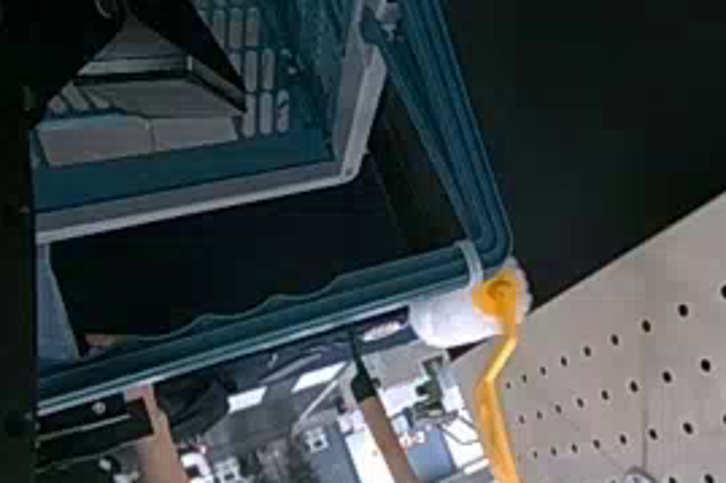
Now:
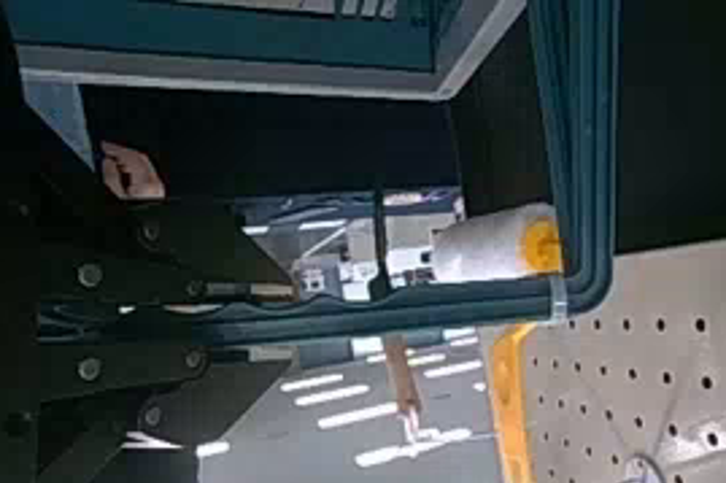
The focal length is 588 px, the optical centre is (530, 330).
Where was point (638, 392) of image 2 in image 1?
[614, 410]
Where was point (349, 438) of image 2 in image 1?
out of view
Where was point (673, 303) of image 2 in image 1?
[618, 316]
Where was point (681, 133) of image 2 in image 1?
[586, 173]
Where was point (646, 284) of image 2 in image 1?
[593, 309]
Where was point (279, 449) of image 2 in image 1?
out of view
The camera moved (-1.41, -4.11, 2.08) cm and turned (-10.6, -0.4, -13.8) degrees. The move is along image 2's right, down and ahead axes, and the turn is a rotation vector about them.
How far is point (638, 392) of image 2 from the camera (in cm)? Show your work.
Same point in image 1: (614, 410)
Lens distortion: small
Corrected for the turn = (614, 410) rotated by (10.6, 0.4, 13.8) degrees = (609, 320)
Shift in y = 320 - 392 = -72 px
Pixels from centre = 320 - 330 = -10 px
Depth = (focal length * move down - pixels from centre * move ahead) / shift = (588 * (-4.11) - (-10) * 2.08) / (-72) = (-2416.68 - (-20.8)) / (-72) = -2395.88 / (-72) = 33.3 cm
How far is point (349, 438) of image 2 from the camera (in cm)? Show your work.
Same point in image 1: out of view, so can't triangulate
Depth by eye ≈ 384.0 cm
